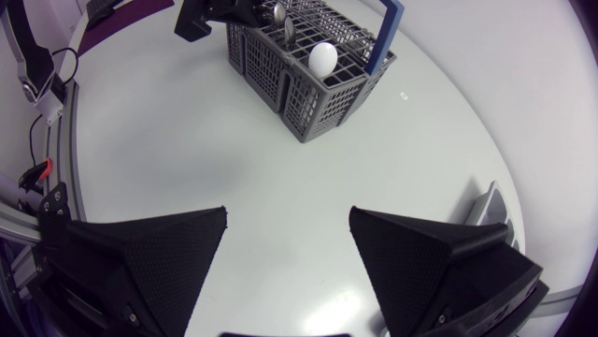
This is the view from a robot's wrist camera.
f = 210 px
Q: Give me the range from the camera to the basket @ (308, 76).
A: It's about 0.198 metres away.
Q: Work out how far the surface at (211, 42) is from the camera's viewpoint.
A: About 0.368 metres.
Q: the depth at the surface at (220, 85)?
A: 0.324 metres from the camera.
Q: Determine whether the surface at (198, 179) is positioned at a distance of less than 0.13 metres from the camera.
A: Nope
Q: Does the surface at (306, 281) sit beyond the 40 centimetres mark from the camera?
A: Nope
